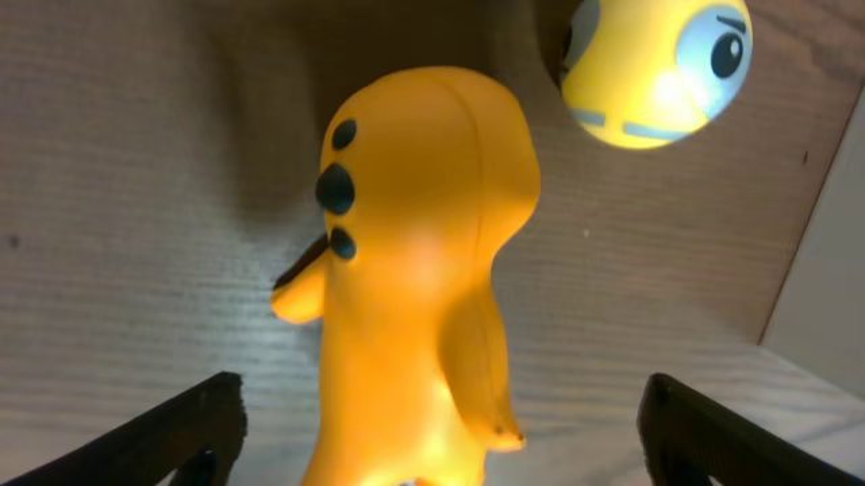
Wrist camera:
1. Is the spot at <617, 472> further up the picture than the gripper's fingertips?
no
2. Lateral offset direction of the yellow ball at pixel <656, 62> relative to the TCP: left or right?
right
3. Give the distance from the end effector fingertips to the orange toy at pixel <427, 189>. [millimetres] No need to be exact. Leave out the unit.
49
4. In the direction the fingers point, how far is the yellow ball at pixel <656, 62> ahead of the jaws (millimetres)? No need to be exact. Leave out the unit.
64
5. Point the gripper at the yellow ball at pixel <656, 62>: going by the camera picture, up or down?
up
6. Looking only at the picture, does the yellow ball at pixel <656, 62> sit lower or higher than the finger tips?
higher
